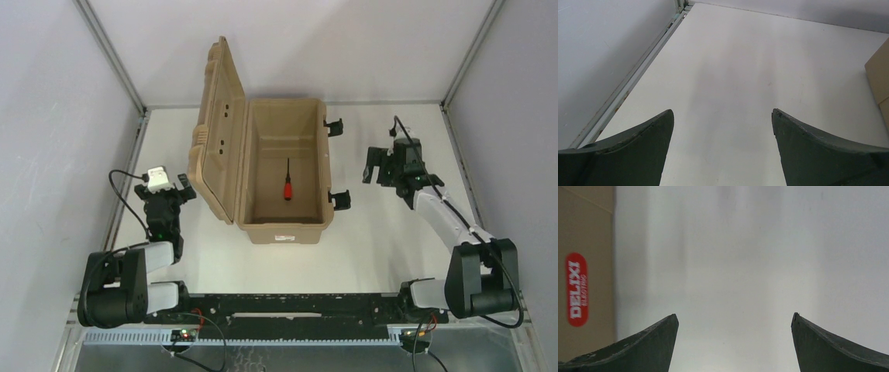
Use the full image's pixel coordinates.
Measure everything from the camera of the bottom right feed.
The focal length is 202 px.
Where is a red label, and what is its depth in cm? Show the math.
Pixel: (576, 289)
Endpoints: (576, 252), (578, 326)
Apparent span = sqrt((578 - 576)^2 + (326 - 252)^2) = 74 px
Actual span: about 7.9 cm
Depth = focal length * actual span / apparent span = 202 * 7.9 / 74 = 21.6 cm
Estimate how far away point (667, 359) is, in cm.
12.7
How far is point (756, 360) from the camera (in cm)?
25.4
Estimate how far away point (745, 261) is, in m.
0.253
